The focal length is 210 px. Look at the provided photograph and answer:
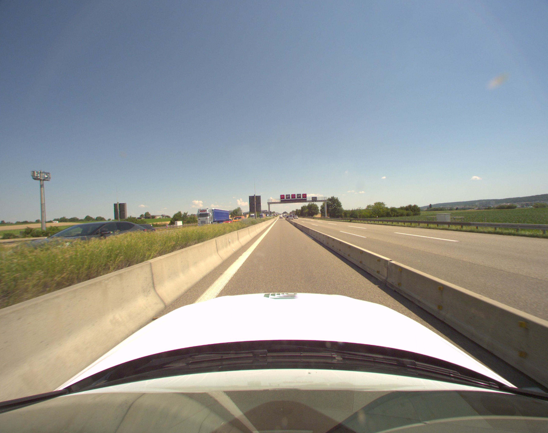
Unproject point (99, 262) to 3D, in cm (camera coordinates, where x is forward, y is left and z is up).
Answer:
(332, 289, -75)

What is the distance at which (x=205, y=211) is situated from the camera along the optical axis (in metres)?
42.1

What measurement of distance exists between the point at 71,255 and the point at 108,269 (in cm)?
57

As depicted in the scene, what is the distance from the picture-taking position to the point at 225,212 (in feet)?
176

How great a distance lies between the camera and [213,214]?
44.6 meters

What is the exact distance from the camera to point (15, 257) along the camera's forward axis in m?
3.30

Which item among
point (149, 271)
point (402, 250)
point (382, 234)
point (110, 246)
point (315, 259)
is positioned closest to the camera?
point (149, 271)

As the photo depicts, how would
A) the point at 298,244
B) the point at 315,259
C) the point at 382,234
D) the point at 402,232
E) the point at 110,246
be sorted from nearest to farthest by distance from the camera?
the point at 110,246 → the point at 315,259 → the point at 298,244 → the point at 382,234 → the point at 402,232

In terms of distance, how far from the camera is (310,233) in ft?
52.4

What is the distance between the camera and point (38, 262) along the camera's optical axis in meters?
2.85

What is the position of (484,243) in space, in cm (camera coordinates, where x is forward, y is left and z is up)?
(1021, -1028, -137)

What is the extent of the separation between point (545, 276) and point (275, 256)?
703 cm

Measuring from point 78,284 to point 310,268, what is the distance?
4844mm

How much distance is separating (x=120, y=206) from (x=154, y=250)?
118ft

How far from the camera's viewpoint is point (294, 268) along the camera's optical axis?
19.8 feet

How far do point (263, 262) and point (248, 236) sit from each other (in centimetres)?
656

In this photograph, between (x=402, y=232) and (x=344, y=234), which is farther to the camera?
(x=402, y=232)

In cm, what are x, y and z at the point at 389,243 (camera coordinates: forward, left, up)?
(1069, -580, -146)

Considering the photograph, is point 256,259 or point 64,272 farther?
point 256,259

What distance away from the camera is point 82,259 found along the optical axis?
322cm

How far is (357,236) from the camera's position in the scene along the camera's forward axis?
1427cm

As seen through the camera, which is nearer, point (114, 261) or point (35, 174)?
point (114, 261)

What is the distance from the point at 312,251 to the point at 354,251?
2519mm
